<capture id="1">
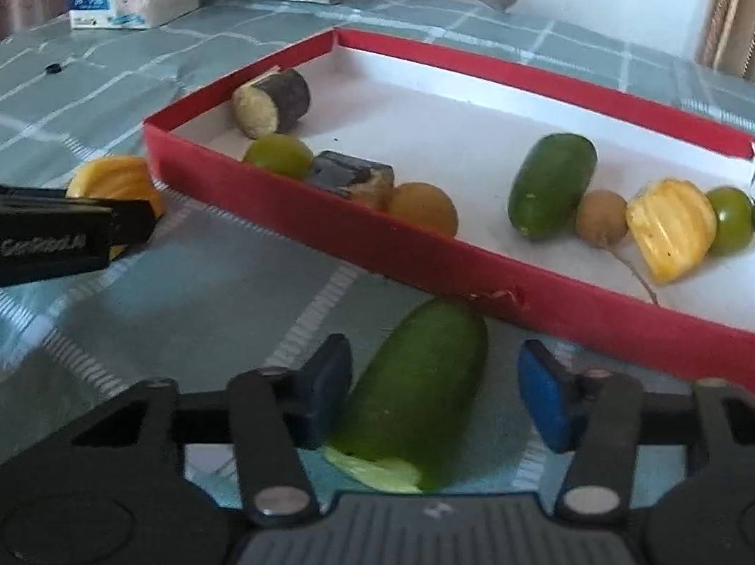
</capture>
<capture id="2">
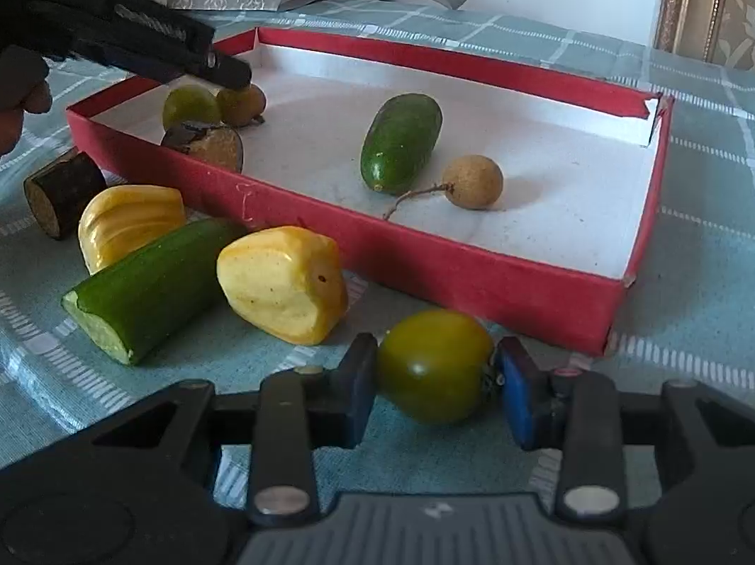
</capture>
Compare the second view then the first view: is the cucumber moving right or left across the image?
right
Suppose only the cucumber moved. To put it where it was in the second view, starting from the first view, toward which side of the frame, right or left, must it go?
left
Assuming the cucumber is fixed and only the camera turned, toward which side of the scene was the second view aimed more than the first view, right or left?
right
